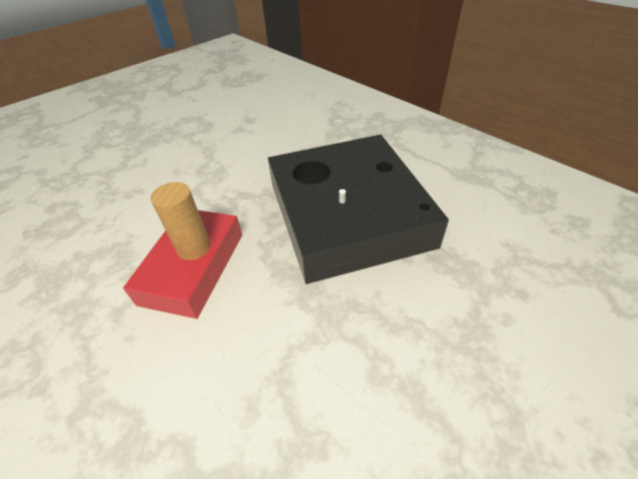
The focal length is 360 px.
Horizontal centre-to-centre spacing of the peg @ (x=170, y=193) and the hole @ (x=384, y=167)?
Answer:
Approx. 173 millimetres
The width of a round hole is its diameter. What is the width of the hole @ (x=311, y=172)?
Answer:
Approx. 34 millimetres
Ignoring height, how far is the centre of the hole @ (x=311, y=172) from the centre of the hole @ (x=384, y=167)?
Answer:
Approx. 64 millimetres
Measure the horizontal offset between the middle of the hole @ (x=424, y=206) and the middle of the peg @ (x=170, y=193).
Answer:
Approx. 180 millimetres
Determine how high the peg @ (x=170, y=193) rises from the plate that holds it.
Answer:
Approx. 53 millimetres
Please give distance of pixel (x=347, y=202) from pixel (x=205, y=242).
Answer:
Approx. 113 millimetres
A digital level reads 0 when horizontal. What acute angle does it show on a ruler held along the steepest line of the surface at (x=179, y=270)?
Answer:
Approx. 0°
